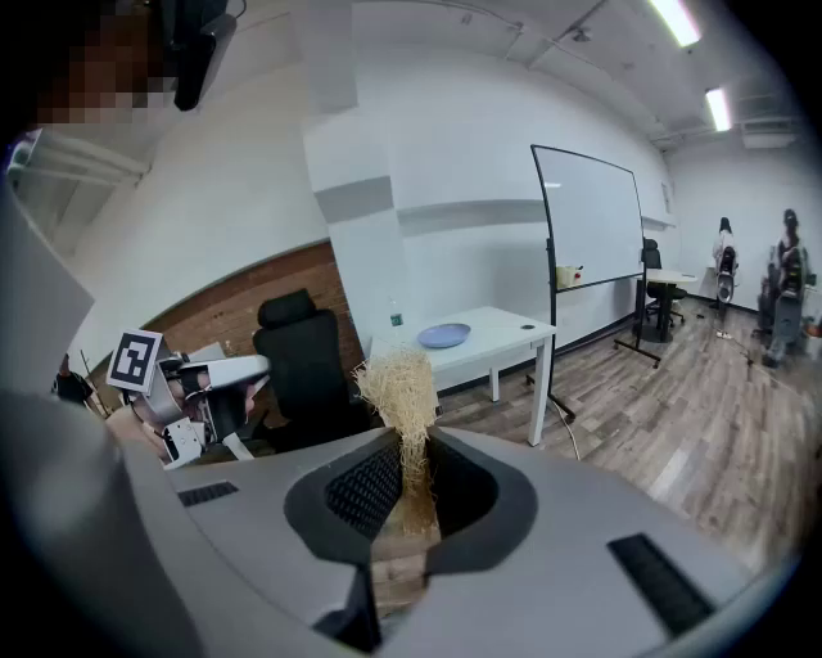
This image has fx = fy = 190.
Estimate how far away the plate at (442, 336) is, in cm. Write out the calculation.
True size ≈ 23.9 cm
Opposite edges: (416, 339), (468, 333)
Apparent size = √((468 − 416)² + (339 − 333)²) = 52 px
Distance = focal length × true size ÷ apparent size = 190 × 23.9 ÷ 52 = 87.3 cm
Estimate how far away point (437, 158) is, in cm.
104.7
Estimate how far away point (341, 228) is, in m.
1.01
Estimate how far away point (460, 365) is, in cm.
66.0
